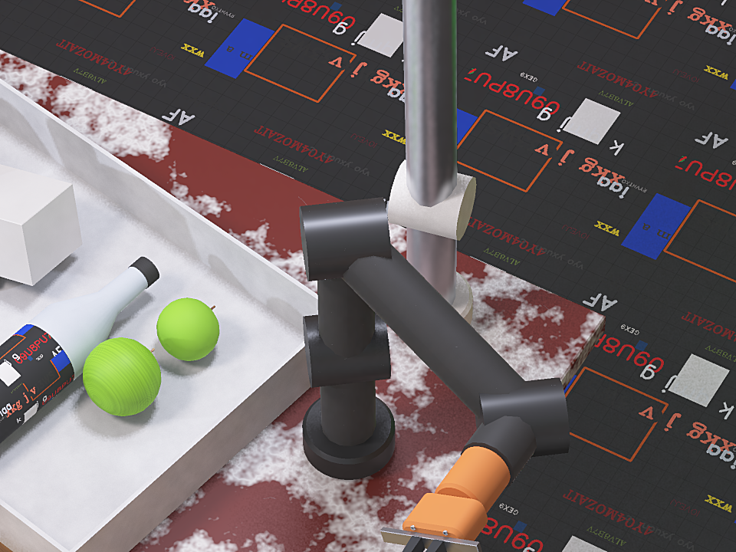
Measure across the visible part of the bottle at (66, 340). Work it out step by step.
Actual span ≈ 6.9 cm
Endpoints: (41, 311), (84, 362)
Span in pixels = sqrt((84 - 41)^2 + (362 - 311)^2) = 67 px
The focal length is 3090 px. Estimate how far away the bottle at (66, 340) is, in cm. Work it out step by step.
Distance from the camera = focal length * actual span / span in pixels = 3090 * 6.9 / 67 = 318.2 cm
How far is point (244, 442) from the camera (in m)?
3.160
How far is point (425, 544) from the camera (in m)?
2.764
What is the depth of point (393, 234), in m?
3.342
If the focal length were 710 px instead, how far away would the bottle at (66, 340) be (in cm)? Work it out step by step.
Distance from the camera = focal length * actual span / span in pixels = 710 * 6.9 / 67 = 73.1 cm
